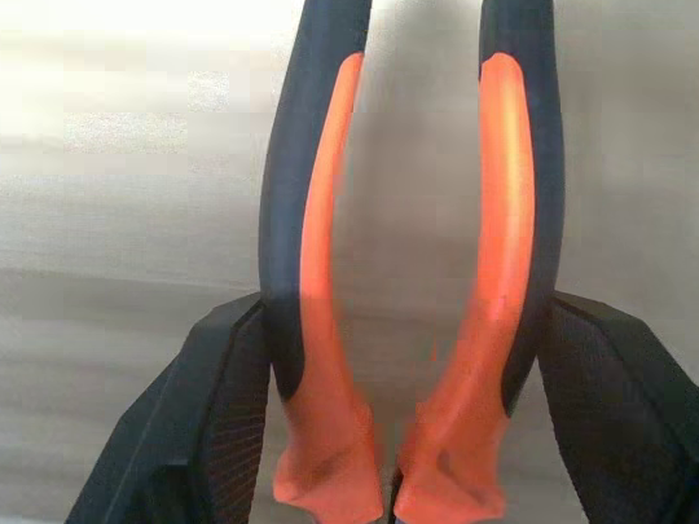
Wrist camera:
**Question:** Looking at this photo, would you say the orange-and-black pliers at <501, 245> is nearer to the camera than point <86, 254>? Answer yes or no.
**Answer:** yes

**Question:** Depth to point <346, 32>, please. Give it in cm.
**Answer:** It's roughly 8.0 cm from the lens.

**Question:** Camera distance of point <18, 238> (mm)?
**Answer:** Estimated at 120 mm.

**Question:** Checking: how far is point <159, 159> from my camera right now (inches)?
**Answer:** Roughly 4.6 in from the viewpoint.

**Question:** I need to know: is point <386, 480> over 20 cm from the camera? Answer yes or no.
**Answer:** no

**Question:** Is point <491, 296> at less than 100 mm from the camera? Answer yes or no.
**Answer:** yes

